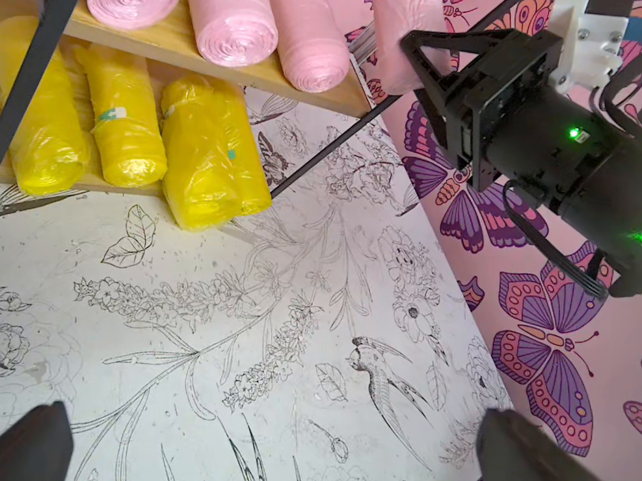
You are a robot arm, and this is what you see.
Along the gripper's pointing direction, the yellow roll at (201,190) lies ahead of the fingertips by 29.0 centimetres.
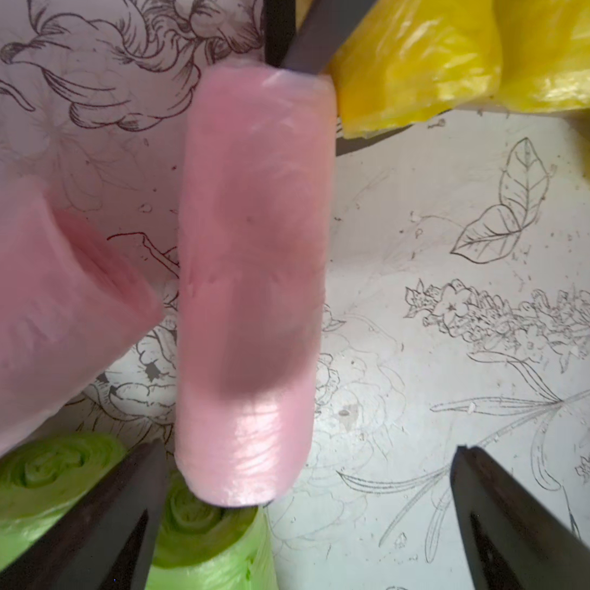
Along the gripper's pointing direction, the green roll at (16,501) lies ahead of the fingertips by 0.6 centimetres.
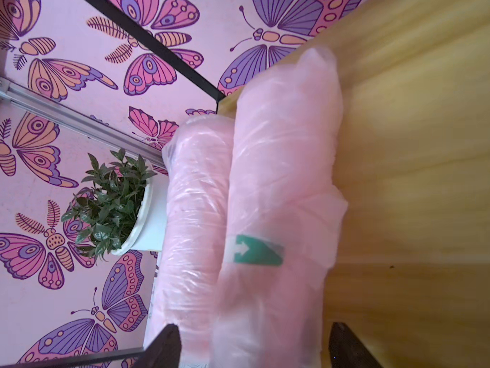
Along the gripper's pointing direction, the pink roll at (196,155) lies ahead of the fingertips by 8.4 centimetres.
